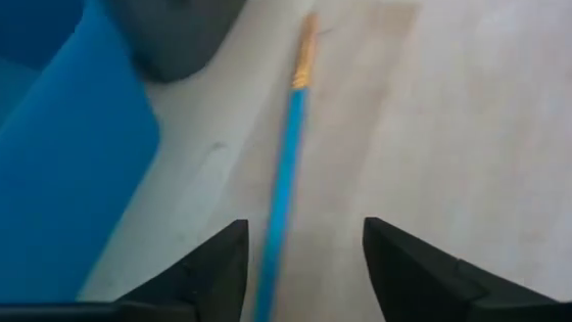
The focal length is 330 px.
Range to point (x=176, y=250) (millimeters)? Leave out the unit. 123
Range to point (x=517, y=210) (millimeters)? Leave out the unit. 122
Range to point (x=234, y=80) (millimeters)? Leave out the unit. 151
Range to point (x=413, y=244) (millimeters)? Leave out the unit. 84
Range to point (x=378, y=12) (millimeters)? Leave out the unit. 161
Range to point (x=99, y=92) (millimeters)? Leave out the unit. 96
